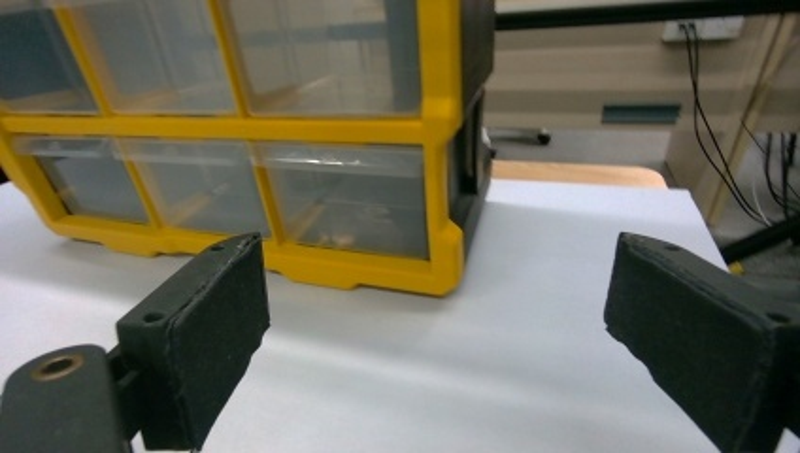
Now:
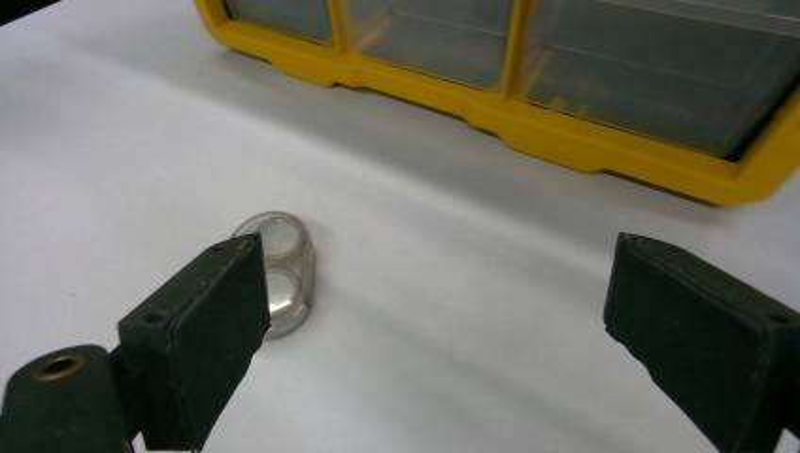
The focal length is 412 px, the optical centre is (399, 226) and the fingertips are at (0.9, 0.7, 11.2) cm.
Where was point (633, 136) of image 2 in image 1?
[370, 255]
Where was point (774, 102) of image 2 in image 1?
[425, 215]
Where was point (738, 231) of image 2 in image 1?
[452, 312]
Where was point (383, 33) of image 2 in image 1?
[200, 208]
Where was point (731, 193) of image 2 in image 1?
[435, 284]
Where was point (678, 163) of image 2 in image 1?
[397, 268]
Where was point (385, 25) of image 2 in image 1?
[203, 203]
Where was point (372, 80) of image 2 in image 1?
[183, 245]
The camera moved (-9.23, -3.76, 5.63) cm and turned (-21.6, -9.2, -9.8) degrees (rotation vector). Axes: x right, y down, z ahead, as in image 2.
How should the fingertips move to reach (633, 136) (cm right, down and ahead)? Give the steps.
Same point in image 1: (370, 255)
Lens distortion: small
Corrected for the turn = (370, 255) rotated by (21.6, 9.2, 9.8) degrees = (446, 96)
Disparity in x = 446 - 633 = -187 px
Pixels from centre = 446 - 399 = 47 px
Depth = (focal length * move right - pixels from centre * move ahead) / disparity = (412 * (-9.23) - 47 * 5.63) / (-187) = (-3802.76 - 264.61) / (-187) = -4067.37 / (-187) = 21.8 cm
Right of the camera = (x - centre x) * depth / focal length = (633 - 399) * 21.8 / 412 = 12.4 cm
Down from the camera = (y - centre y) * depth / focal length = (136 - 226) * 21.8 / 412 = -4.8 cm
Offset = (right, down, depth) - fingertips = (12.4, -4.8, 21.8) - (0.9, 0.7, 11.2) = (11.5, -5.5, 10.6) cm
Is that point where the fingertips would close? no
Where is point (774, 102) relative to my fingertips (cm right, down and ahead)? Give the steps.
Same point in image 1: (425, 215)
Lens distortion: small
Corrected for the turn = (425, 215) rotated by (21.6, 9.2, 9.8) degrees = (514, 60)
Disparity in x = 514 - 774 = -260 px
Pixels from centre = 514 - 399 = 115 px
Depth = (focal length * move right - pixels from centre * move ahead) / disparity = (412 * (-9.23) - 115 * 5.63) / (-260) = (-3802.76 - 647.45) / (-260) = -4450.21 / (-260) = 17.1 cm
Right of the camera = (x - centre x) * depth / focal length = (774 - 399) * 17.1 / 412 = 15.6 cm
Down from the camera = (y - centre y) * depth / focal length = (102 - 226) * 17.1 / 412 = -5.1 cm
Offset = (right, down, depth) - fingertips = (15.6, -5.1, 17.1) - (0.9, 0.7, 11.2) = (14.7, -5.8, 5.9) cm
Is that point where the fingertips would close? no
